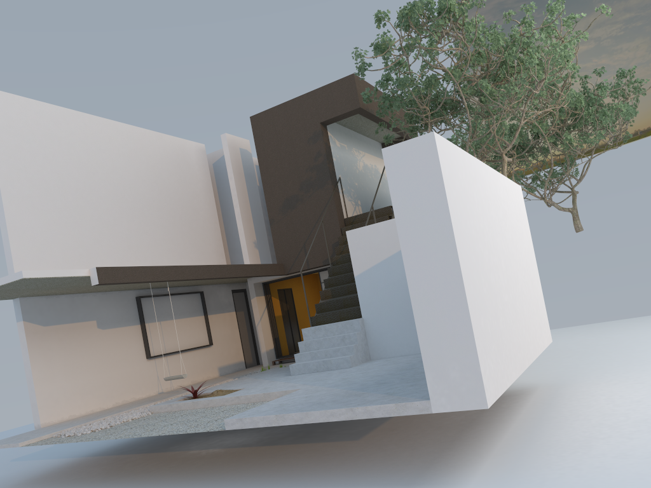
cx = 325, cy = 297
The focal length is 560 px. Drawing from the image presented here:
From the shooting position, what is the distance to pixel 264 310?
45.5 feet

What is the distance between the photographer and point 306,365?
930 centimetres

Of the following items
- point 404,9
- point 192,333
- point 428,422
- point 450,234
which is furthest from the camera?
point 192,333

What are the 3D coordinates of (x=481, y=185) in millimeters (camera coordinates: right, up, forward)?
(1660, 1183, 5971)

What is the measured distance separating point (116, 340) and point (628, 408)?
28.7 ft

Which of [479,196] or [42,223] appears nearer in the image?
[479,196]

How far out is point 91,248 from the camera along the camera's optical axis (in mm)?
10722

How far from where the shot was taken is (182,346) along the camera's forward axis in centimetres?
1233

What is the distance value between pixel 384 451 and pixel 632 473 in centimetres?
268

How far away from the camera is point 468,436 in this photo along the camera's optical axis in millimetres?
6372

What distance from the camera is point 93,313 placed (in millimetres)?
10510

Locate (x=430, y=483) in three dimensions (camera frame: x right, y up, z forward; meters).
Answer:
(0.93, -1.67, 5.00)

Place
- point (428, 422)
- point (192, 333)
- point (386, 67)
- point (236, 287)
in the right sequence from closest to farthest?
point (428, 422)
point (386, 67)
point (192, 333)
point (236, 287)

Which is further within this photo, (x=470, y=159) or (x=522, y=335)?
(x=522, y=335)

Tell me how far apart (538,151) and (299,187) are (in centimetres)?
795

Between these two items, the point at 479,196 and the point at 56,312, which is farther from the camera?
the point at 56,312

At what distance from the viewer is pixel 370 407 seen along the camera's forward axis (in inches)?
203

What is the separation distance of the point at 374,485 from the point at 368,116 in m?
9.12

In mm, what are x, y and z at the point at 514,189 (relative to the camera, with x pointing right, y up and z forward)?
(2636, 1506, 7823)

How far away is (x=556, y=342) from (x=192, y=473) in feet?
31.5

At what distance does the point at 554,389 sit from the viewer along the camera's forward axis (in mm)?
8037

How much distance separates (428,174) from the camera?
15.6 feet

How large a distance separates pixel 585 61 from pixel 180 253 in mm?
16080
